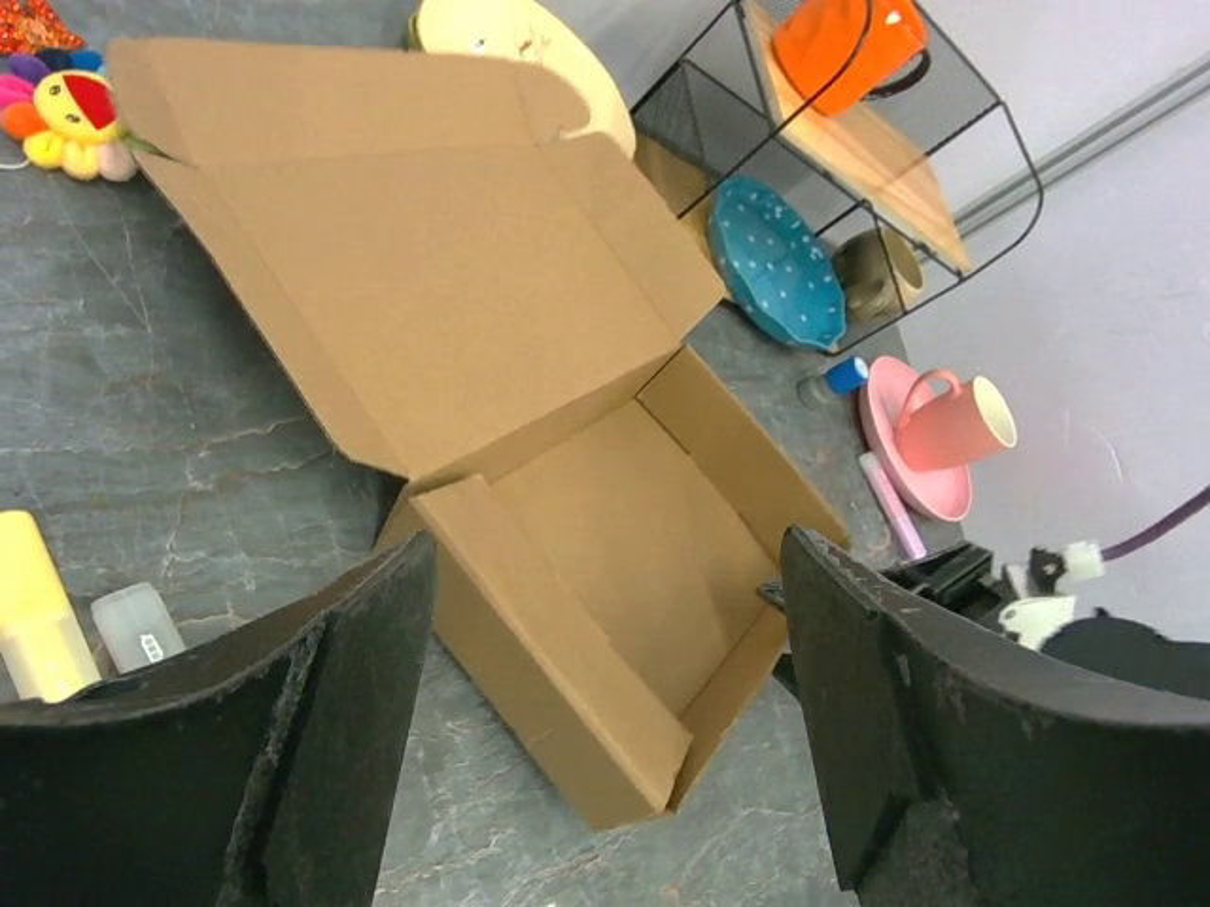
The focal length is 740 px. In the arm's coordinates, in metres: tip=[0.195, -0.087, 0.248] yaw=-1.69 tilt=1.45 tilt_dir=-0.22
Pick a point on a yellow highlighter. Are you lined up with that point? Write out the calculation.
Yellow highlighter: pixel (48, 660)
Spot straight below the gripper: (244, 729)
Error right in the image ≈ -0.076 m
Error up in the image ≈ 0.012 m
Image right, in the arm's axes = (cos(yaw), sin(yaw)) = (cos(-1.69), sin(-1.69)) = (-0.119, -0.993)
Image up, in the arm's axes = (-sin(yaw), cos(yaw)) = (0.993, -0.119)
Move = error right * image right + error up * image up = -0.076 * (-0.119, -0.993) + 0.012 * (0.993, -0.119) = (0.021, 0.074) m
Goal = tip + move = (0.195, -0.087) + (0.021, 0.074) = (0.216, -0.013) m
Distance to move = sqrt(0.021^2 + 0.074^2) = 0.077 m
Lined up (within 0.02 m)? 0.077 >= 0.02, so no
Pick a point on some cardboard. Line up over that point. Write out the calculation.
Cardboard: pixel (477, 291)
Spot straight below the gripper: (244, 729)
Error right in the image ≈ 0.054 m
Error up in the image ≈ 0.240 m
Image right, in the arm's axes = (cos(yaw), sin(yaw)) = (cos(-1.69), sin(-1.69)) = (-0.119, -0.993)
Image up, in the arm's axes = (-sin(yaw), cos(yaw)) = (0.993, -0.119)
Move = error right * image right + error up * image up = 0.054 * (-0.119, -0.993) + 0.240 * (0.993, -0.119) = (0.232, -0.082) m
Goal = tip + move = (0.195, -0.087) + (0.232, -0.082) = (0.427, -0.169) m
Distance to move = sqrt(0.232^2 + (-0.082)^2) = 0.246 m
Lined up before the move (within 0.02 m)? 0.246 >= 0.02, so no
